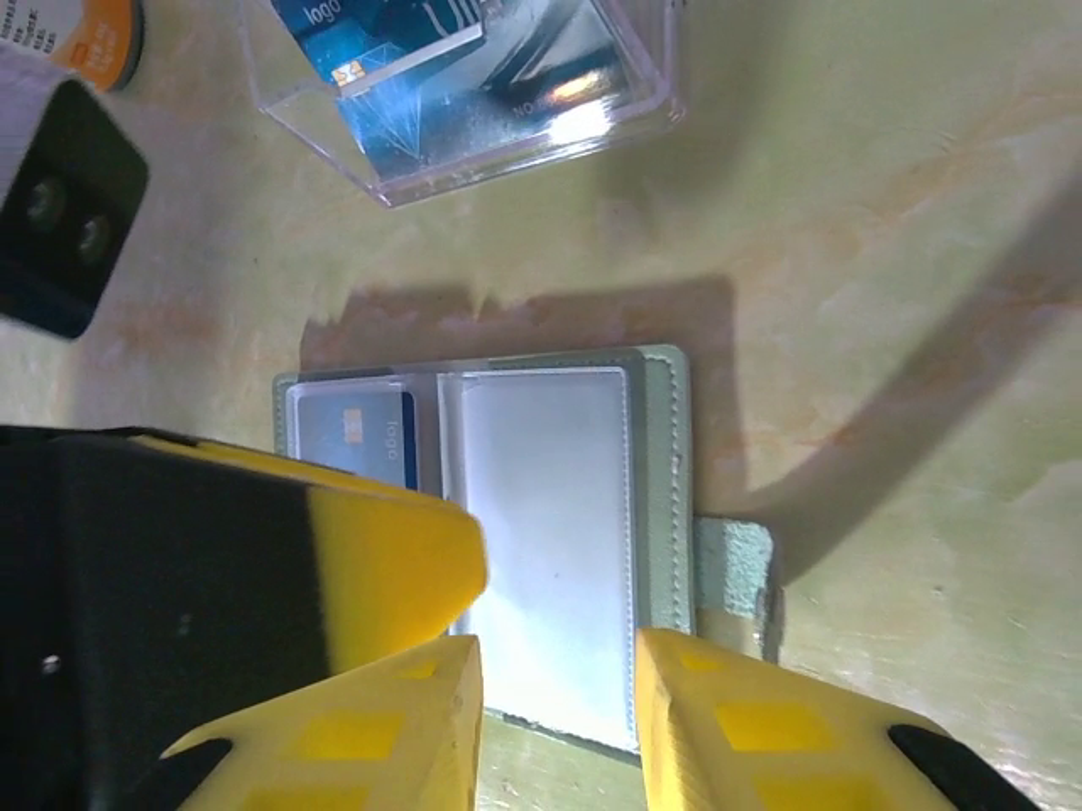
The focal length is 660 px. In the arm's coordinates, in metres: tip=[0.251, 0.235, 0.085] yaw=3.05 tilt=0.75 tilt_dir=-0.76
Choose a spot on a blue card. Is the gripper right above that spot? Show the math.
Blue card: pixel (406, 43)
Going straight down, the gripper lands at: (739, 563)
Gap right in the picture ≈ -0.068 m
Gap up in the picture ≈ 0.128 m
Picture right, in the arm's axes = (cos(yaw), sin(yaw)) = (cos(3.05), sin(3.05)) = (-0.996, 0.091)
Picture up, in the arm's axes = (-sin(yaw), cos(yaw)) = (-0.091, -0.996)
Move = gap right * picture right + gap up * picture up = -0.068 * (-0.996, 0.091) + 0.128 * (-0.091, -0.996) = (0.056, -0.134) m
Goal = tip + move = (0.251, 0.235) + (0.056, -0.134) = (0.307, 0.101) m
Distance to move = sqrt(0.056^2 + (-0.134)^2) = 0.145 m
Lined up (within 0.02 m)? 0.145 >= 0.02, so no
